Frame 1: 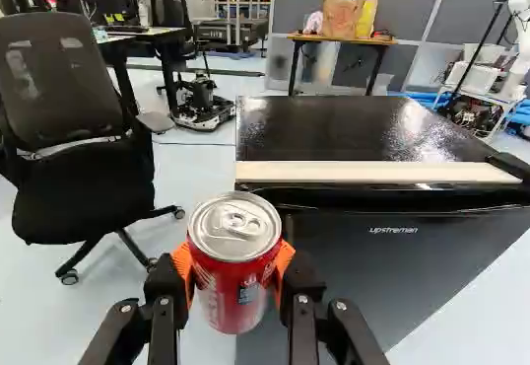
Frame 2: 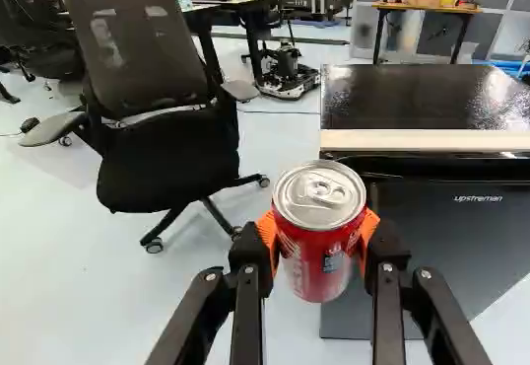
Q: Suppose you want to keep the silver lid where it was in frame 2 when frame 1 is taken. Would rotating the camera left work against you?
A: no
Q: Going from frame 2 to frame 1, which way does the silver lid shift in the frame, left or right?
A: left
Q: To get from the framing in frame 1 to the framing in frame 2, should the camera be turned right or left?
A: left
